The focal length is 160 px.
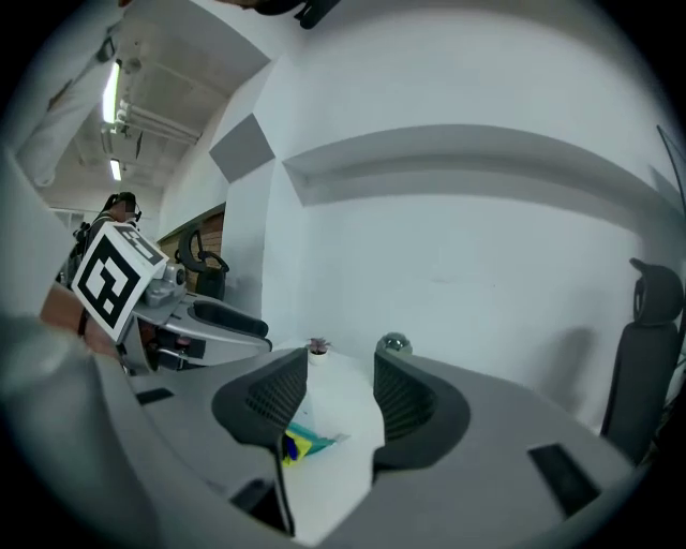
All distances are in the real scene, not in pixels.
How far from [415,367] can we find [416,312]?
1.601 ft

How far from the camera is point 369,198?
0.58 meters

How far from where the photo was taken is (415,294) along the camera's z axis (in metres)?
0.51

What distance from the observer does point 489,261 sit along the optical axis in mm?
406

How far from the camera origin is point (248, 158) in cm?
57.5

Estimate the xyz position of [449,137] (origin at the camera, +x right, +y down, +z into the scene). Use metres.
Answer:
(0.327, -0.406, 0.356)

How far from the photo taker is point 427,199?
19.23 inches

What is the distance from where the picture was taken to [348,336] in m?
0.61

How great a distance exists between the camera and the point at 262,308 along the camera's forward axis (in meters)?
0.56

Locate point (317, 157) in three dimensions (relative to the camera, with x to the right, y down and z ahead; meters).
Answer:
(-0.096, -0.438, 0.546)

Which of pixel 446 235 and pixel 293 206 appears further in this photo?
pixel 293 206

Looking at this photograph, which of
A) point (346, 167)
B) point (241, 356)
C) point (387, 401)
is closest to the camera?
point (387, 401)

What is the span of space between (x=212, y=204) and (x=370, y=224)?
114.7 cm

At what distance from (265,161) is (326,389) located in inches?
33.32

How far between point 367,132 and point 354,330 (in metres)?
0.69

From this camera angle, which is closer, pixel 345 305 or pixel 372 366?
pixel 372 366

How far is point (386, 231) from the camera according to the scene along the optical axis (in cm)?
55.2

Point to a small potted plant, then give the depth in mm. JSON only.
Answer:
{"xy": [318, 346], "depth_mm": 441}
